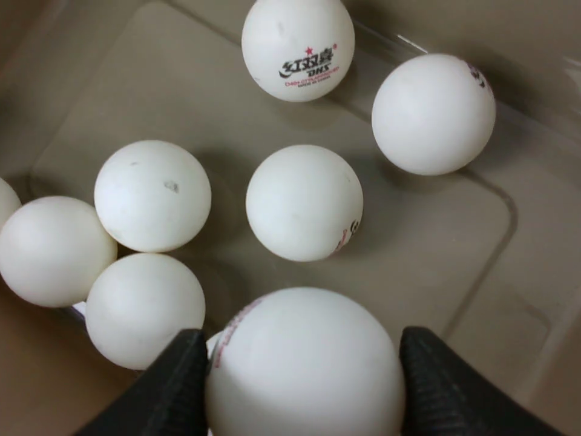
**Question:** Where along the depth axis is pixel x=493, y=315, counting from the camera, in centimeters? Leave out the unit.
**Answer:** 19

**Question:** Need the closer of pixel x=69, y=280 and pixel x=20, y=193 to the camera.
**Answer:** pixel x=69, y=280

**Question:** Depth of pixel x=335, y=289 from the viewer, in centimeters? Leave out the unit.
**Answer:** 20

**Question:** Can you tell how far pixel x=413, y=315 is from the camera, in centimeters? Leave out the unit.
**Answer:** 20

